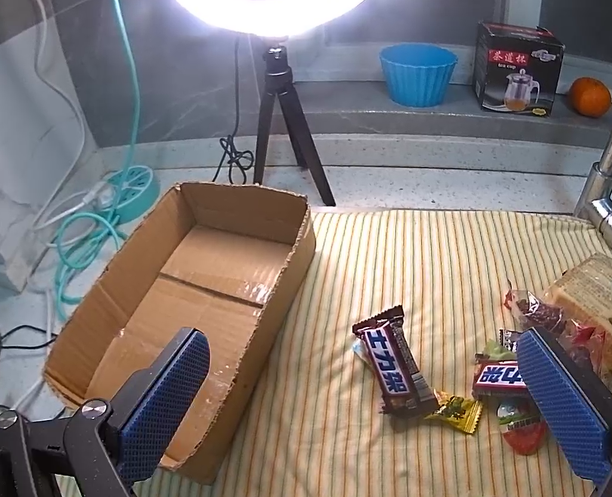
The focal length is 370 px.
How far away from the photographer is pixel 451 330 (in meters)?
0.292

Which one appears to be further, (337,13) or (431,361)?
(337,13)

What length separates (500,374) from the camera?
23.2 centimetres

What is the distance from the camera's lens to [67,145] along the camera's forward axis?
534 mm

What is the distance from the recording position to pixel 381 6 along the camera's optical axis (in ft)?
1.551

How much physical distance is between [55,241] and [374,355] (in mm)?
541

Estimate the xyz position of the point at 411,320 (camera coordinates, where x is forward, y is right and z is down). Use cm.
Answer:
(30.7, 9.0, 6.4)

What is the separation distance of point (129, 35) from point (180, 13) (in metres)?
0.099

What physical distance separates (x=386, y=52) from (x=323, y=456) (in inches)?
20.20

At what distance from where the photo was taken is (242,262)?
373 millimetres

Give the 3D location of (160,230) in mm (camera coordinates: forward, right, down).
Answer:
(374, -157, -17)

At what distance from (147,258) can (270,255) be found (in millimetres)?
132

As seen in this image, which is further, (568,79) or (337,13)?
(568,79)

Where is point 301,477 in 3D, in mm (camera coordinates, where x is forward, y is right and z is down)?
(231, -9, 167)

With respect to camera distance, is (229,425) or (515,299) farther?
(515,299)

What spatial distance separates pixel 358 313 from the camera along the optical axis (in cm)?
32.0

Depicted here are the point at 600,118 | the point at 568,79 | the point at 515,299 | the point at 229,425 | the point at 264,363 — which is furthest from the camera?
the point at 568,79

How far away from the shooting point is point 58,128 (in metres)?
0.507

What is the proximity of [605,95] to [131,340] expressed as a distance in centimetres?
70.0

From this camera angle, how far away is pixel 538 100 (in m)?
0.411

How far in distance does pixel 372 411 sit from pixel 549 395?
0.202m

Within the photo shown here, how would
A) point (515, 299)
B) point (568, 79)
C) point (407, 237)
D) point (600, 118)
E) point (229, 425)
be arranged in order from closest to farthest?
point (229, 425), point (515, 299), point (407, 237), point (600, 118), point (568, 79)

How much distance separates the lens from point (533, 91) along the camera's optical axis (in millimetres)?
403
